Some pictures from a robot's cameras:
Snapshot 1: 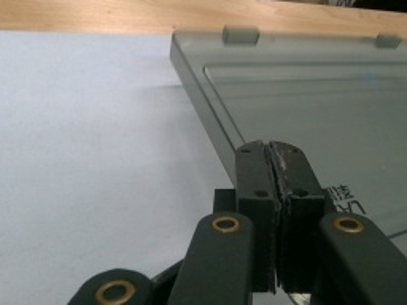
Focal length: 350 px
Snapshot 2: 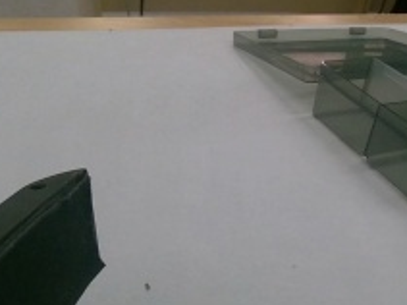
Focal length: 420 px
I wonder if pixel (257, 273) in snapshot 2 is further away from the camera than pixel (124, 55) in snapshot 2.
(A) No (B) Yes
(A)
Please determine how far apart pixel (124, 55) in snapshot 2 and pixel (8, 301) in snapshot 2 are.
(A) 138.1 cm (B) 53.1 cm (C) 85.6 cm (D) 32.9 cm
(D)
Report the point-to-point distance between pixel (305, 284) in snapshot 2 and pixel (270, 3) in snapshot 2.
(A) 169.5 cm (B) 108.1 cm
(A)
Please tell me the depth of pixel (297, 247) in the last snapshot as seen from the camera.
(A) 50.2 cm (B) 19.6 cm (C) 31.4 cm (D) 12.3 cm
(B)
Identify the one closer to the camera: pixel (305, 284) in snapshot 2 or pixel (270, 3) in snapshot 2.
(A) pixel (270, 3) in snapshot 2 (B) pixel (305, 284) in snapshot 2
(B)
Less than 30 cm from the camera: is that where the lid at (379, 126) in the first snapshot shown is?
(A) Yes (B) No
(A)
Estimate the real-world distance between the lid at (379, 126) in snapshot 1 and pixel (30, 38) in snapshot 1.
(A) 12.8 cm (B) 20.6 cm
(B)
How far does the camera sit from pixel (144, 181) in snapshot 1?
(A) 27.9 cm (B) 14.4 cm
(B)
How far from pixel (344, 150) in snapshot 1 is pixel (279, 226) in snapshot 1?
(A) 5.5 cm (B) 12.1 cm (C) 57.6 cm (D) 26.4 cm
(B)
